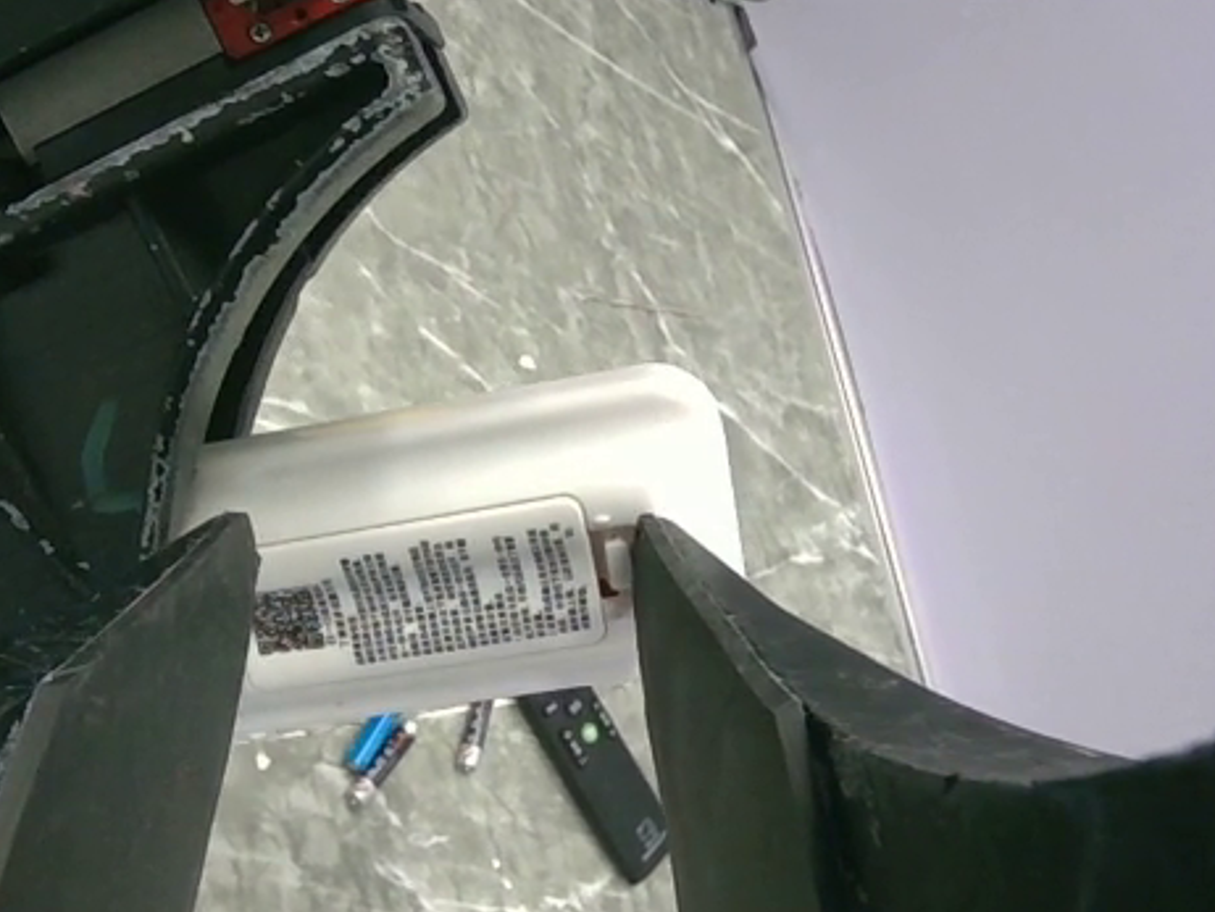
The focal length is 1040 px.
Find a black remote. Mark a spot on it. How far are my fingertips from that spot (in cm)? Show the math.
Where the fingertips would meet: pixel (437, 546), depth ≈ 14.9 cm
Black remote: pixel (579, 739), depth ≈ 49.6 cm
Forward = object depth − fingertip depth = 49.6 − 14.9 = 34.7 cm
Right of the fingertips ≈ 5.6 cm
Down from the fingertips ≈ 13.6 cm
Straight-line distance = √(forward² + right² + down²) = √(34.7² + 5.6² + 13.6²) = 37.7 cm
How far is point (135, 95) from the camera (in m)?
0.118
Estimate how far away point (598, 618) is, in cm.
15.0
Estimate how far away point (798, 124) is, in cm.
81.0
